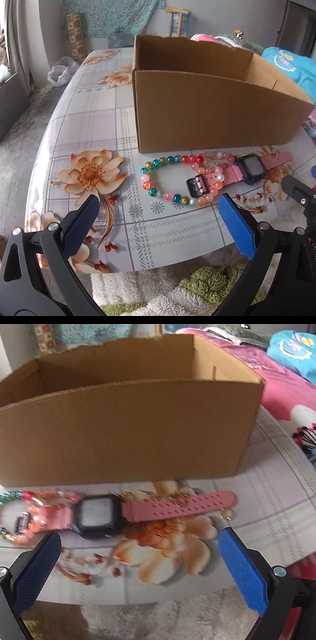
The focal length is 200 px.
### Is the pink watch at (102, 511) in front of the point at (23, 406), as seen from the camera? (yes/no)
no

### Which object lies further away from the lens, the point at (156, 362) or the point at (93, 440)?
the point at (156, 362)

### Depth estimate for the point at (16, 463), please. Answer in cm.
roughly 17.1 cm

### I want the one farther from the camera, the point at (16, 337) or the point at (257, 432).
the point at (16, 337)

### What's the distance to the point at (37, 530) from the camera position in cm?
roughly 15.8 cm

